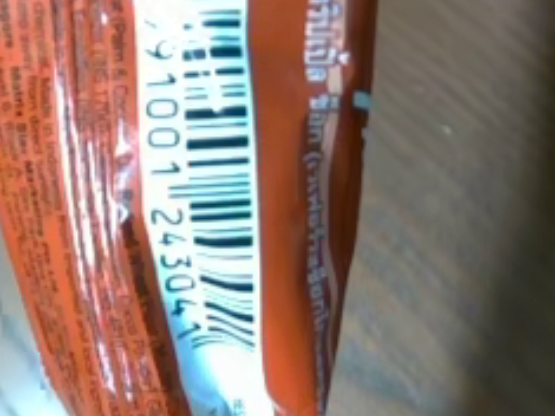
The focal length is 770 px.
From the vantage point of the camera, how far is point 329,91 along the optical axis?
7.0 cm

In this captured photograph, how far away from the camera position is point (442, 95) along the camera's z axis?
0.217 metres

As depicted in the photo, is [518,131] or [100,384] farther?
[518,131]

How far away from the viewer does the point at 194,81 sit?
0.219 feet

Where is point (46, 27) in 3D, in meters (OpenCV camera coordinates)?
(-0.021, -0.016, 0.068)

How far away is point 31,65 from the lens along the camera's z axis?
2.70 inches

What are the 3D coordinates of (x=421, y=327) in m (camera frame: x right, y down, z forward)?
(0.038, 0.032, 0.207)

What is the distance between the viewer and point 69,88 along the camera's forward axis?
68 mm

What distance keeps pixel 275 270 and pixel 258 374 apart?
0.010 metres

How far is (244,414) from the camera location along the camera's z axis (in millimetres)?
71

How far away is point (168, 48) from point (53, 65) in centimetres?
1.1

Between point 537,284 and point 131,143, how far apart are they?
16.0cm

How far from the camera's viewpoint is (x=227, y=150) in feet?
0.223

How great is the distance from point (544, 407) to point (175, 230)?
0.519 feet

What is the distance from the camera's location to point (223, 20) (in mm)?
67

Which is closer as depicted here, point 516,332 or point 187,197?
point 187,197

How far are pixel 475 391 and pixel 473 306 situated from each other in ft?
0.072

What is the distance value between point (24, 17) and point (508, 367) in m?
0.167

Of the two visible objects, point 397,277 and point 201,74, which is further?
point 397,277

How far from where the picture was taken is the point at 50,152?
2.71 inches

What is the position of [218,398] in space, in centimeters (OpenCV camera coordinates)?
(-0.6, 1.8, 7.1)
